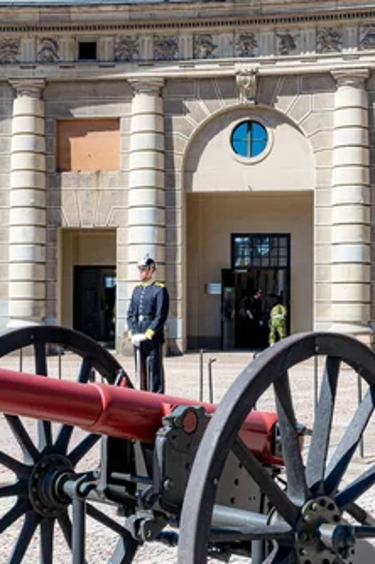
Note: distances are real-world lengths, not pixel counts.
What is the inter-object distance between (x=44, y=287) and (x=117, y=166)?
11.7 feet

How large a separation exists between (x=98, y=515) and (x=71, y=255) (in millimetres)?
22086

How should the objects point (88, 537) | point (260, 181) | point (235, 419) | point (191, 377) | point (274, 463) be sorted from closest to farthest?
point (235, 419)
point (274, 463)
point (88, 537)
point (191, 377)
point (260, 181)

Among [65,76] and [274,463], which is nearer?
[274,463]

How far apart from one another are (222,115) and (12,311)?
23.4ft

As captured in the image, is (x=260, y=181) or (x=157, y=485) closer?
(x=157, y=485)

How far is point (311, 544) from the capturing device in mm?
3985

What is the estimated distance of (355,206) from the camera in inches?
957

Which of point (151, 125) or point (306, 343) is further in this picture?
point (151, 125)

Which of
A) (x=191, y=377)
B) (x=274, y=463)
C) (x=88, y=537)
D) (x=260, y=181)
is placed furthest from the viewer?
(x=260, y=181)

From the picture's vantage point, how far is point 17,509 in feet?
16.2

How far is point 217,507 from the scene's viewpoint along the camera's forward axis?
4.16m

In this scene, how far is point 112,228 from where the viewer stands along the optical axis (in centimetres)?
2579

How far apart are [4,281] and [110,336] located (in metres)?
3.61

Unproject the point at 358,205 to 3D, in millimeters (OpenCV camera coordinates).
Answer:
(4069, -1819, 24315)

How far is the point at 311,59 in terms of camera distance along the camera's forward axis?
24.9m

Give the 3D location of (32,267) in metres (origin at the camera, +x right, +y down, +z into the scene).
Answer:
(-3.86, -0.36, 25.19)

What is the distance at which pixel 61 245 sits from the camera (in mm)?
26094

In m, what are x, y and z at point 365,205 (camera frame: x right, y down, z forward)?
(4.25, -1.83, 24.43)

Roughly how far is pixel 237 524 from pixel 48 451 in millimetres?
1363

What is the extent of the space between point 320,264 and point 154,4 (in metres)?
7.55

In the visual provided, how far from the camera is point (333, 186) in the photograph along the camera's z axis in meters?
24.6

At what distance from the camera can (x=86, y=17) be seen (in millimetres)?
25373
